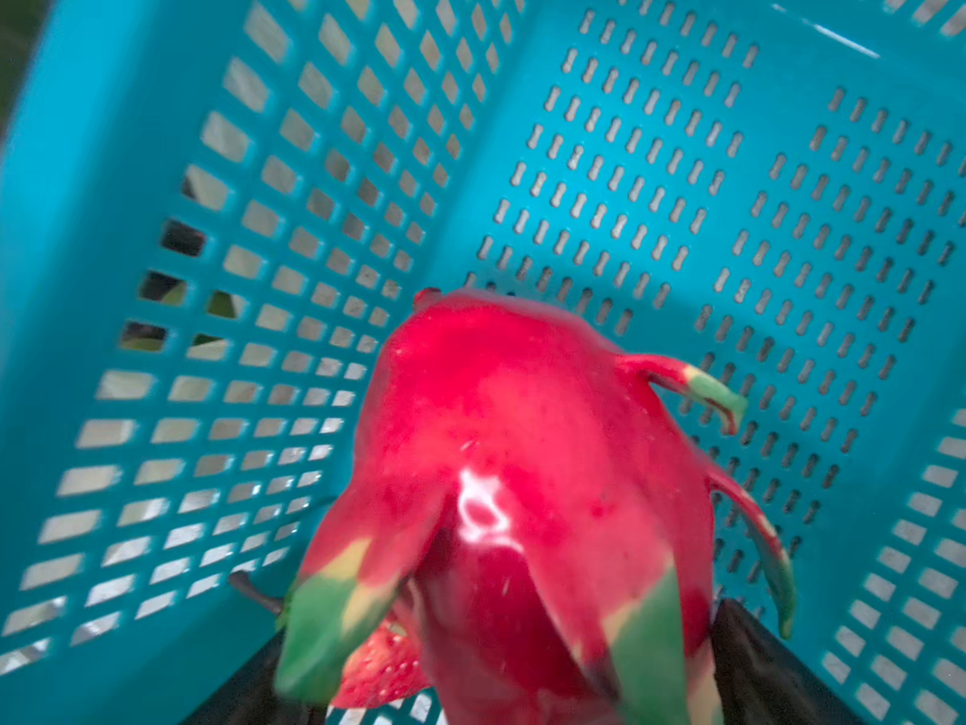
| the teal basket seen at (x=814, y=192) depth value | 16.2 cm |
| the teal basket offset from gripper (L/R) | Right by 11.0 cm |
